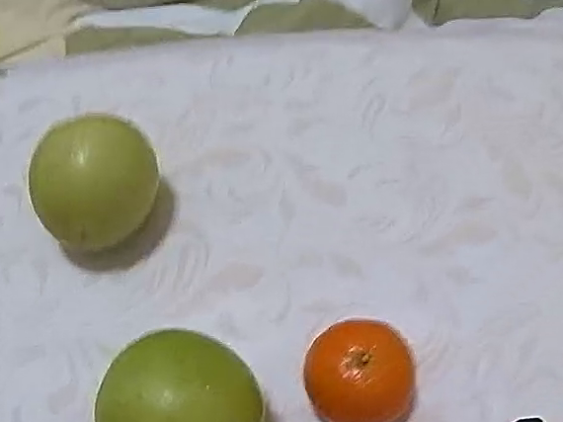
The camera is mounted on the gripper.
> Name the wider object in real life: the small orange mandarin or the pale green apple.
pale green apple
> For a robot that picked up the white embossed cloth at 433,272, which way would it carry it to reach the pale green apple, left or right in the frame?
left
> Toward the white embossed cloth at 433,272 in the image: is the pale green apple moved up or down?
down
> Going by the photo, to move the pale green apple to where the small orange mandarin is, would you go right or left?
right
> In the image, does the small orange mandarin appear up or down from the white embossed cloth at 433,272?
down
